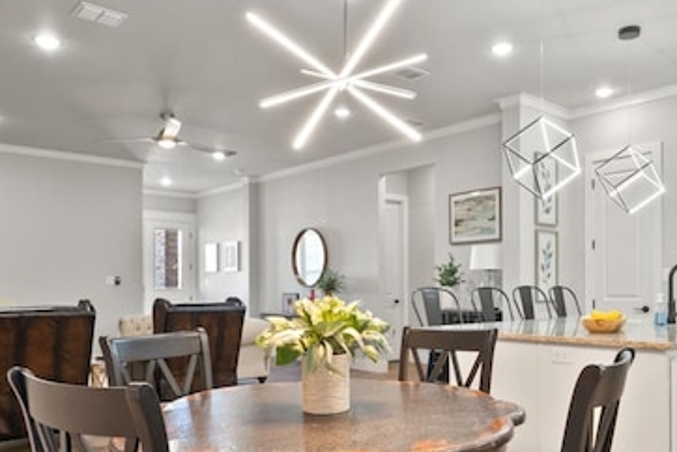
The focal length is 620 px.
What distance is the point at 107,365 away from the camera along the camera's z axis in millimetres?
2144

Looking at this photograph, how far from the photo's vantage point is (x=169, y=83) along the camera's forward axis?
221 inches

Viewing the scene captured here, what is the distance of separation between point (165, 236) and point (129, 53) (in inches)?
281

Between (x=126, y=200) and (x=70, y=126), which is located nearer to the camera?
(x=70, y=126)

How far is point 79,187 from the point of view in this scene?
864 centimetres

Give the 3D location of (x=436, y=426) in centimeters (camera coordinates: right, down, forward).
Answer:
(23, 48, 142)

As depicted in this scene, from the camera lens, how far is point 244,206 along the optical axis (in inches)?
403

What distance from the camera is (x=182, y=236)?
11764 millimetres

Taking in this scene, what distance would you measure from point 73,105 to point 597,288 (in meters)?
5.40

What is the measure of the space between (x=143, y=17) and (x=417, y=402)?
3460 mm

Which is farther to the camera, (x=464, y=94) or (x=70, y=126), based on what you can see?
(x=70, y=126)

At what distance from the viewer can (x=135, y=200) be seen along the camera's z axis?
29.9 feet

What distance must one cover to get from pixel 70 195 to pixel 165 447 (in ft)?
27.0

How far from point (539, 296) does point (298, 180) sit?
4476mm

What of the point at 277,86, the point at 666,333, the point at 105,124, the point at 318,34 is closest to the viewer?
the point at 666,333

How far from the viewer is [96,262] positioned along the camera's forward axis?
28.5ft

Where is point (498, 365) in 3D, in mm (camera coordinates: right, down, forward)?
(806, 702, 2999)

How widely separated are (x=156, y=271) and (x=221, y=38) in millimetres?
7795

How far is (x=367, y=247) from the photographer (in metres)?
7.97

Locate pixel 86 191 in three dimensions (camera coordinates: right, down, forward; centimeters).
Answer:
(-336, -43, 870)

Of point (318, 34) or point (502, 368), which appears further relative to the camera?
point (318, 34)

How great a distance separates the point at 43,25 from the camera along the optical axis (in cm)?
440

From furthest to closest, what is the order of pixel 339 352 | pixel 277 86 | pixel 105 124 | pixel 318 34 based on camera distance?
pixel 105 124 > pixel 277 86 > pixel 318 34 > pixel 339 352
